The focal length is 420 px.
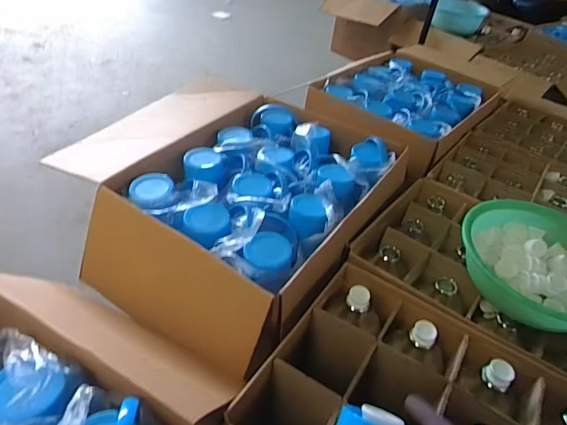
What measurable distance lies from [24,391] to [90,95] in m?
2.03

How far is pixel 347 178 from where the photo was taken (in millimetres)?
1100

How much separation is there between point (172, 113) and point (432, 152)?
0.85 meters

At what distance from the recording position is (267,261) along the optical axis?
88.4cm

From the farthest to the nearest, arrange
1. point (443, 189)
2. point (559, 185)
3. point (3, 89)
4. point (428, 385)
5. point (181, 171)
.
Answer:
point (3, 89)
point (559, 185)
point (443, 189)
point (181, 171)
point (428, 385)

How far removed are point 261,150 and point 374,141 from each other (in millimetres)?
322

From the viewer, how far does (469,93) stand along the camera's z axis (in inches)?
66.27

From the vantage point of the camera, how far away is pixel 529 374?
0.81m

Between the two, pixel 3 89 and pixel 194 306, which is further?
pixel 3 89

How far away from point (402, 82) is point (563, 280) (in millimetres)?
1111

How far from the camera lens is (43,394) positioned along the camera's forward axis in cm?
59.4

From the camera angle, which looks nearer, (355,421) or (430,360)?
(355,421)

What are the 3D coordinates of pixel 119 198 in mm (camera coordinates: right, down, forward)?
(-362, -32, 932)

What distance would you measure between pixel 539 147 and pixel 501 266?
2.873 ft

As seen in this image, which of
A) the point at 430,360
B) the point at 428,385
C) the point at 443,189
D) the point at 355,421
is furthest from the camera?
the point at 443,189

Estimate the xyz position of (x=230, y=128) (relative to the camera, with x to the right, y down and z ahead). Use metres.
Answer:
(-0.161, -0.259, 1.285)

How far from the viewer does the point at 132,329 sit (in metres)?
0.97

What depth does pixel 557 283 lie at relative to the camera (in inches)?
34.30

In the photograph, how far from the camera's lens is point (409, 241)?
1.05 m

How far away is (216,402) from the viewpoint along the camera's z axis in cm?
70.4

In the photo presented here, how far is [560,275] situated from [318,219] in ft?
1.75

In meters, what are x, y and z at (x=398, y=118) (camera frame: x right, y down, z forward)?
(0.419, -0.343, 1.506)

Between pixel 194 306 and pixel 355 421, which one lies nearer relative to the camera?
pixel 355 421
